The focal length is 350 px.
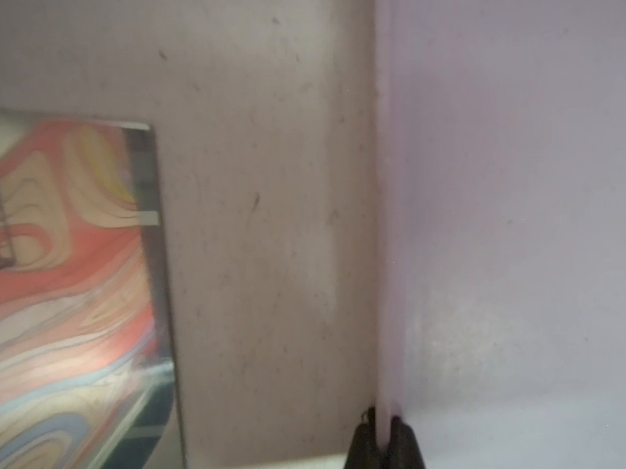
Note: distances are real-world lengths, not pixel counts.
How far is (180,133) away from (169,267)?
28 millimetres

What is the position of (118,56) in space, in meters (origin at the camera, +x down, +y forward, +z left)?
(-0.032, 0.077, 0.036)

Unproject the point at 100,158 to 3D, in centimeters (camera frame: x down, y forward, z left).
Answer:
(-1.4, 8.1, 4.2)

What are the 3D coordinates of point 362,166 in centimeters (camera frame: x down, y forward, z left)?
(-1.4, 7.9, -1.2)

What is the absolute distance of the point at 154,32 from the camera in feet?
0.248

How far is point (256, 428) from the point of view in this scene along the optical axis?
3.78 inches

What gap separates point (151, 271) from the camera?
8.7 cm

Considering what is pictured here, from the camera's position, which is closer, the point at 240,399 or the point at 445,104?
the point at 445,104

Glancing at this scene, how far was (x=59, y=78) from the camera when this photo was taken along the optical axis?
7.8 centimetres

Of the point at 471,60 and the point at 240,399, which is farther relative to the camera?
the point at 240,399

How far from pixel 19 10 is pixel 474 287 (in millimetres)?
106

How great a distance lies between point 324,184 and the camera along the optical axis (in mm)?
80

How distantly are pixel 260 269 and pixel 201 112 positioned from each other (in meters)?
0.034

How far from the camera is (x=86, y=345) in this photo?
0.091 m

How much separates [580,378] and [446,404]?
1.57 inches

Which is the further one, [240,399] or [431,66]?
[240,399]

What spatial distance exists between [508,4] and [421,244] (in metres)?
0.051

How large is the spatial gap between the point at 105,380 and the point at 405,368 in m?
0.073

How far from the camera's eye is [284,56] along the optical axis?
75 millimetres

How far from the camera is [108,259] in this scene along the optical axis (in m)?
0.086

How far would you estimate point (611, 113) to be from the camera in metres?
0.072
